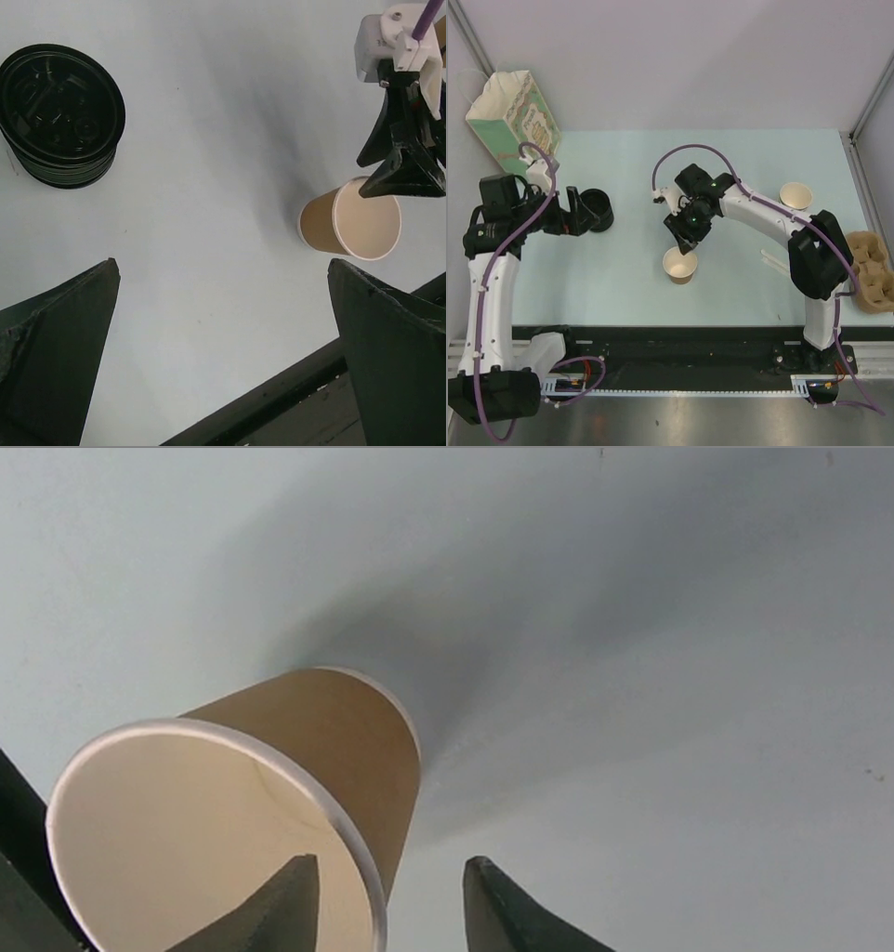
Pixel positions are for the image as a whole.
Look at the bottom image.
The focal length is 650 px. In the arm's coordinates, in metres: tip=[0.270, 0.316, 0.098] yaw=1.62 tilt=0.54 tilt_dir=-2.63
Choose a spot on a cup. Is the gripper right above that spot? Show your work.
Cup: at (336, 748)
Going straight down, the gripper lands at: (389, 867)
Offset right in the picture ≈ -0.016 m
Offset up in the picture ≈ 0.023 m
Picture right, in the arm's axes = (cos(yaw), sin(yaw)) = (cos(1.62), sin(1.62)) = (-0.049, 0.999)
Picture up, in the arm's axes = (-sin(yaw), cos(yaw)) = (-0.999, -0.049)
Move = offset right × picture right + offset up × picture up = -0.016 × (-0.049, 0.999) + 0.023 × (-0.999, -0.049) = (-0.022, -0.017) m
Goal = tip + move = (0.270, 0.316) + (-0.022, -0.017) = (0.248, 0.299) m
Length of the move = √((-0.022)² + (-0.017)²) = 0.028 m
Lined up (within 0.02 m)? 0.028 ≥ 0.02, so no
